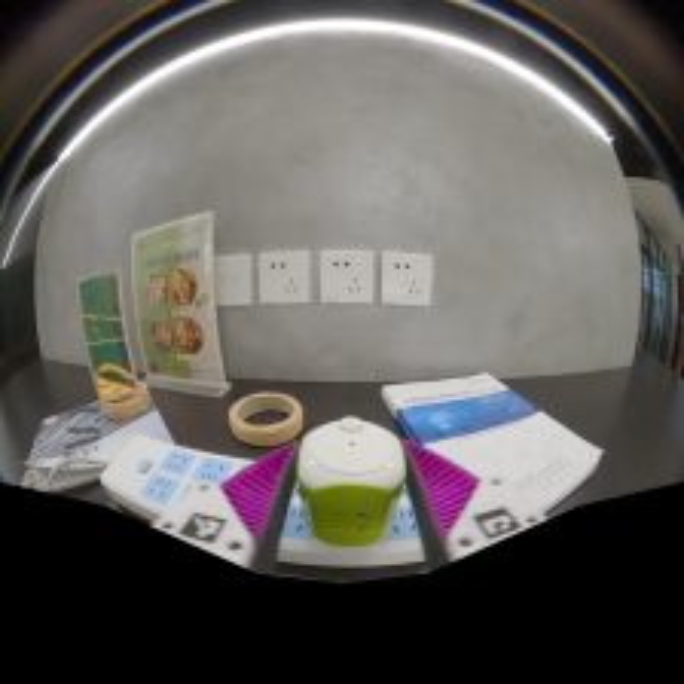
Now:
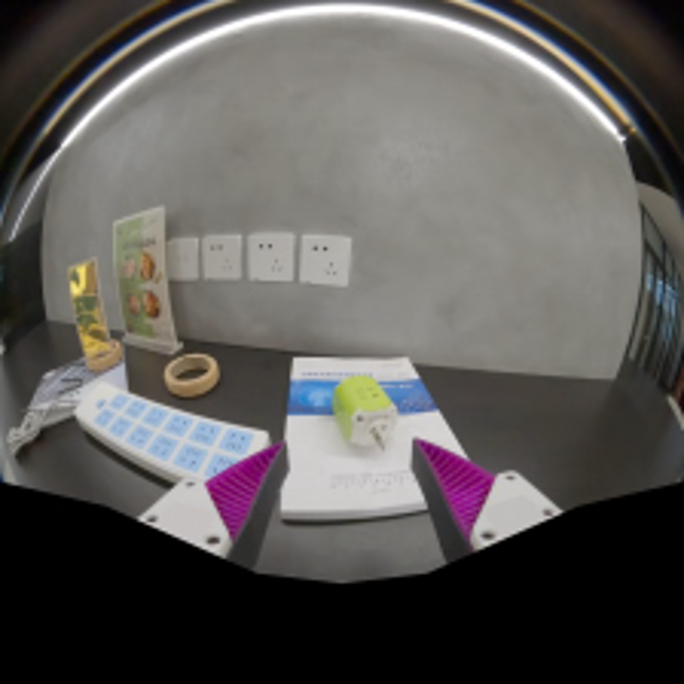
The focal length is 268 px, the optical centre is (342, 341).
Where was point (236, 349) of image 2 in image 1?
[303, 385]
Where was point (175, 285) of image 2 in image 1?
[221, 311]
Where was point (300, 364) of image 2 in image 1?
[396, 392]
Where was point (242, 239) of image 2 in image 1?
[311, 256]
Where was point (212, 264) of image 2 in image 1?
[271, 285]
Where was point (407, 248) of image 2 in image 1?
[480, 264]
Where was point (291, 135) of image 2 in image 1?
[359, 147]
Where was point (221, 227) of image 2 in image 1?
[282, 242]
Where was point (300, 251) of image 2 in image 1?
[381, 270]
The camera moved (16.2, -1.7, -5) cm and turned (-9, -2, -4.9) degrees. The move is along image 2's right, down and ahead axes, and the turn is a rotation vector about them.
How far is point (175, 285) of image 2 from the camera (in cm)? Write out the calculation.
Same point in image 1: (221, 311)
Lens distortion: too large to triangulate
Estimated depth ≈ 49.1 cm
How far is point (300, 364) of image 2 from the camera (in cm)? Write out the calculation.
Same point in image 1: (396, 392)
Lens distortion: small
With the camera's turn undone = (396, 392) rotated by (9, 2, 4.9) degrees = (402, 354)
Disparity in x = 402 − 300 = 102 px
Pixels from centre = 402 − 342 = 60 px
Depth = (focal length × move right − pixels from centre × move ahead) / disparity = (268 × 16.2 − 60 × (-5)) / 102 = (4341.6 − (-300)) / 102 = 4641.6 / 102 = 45.5 cm
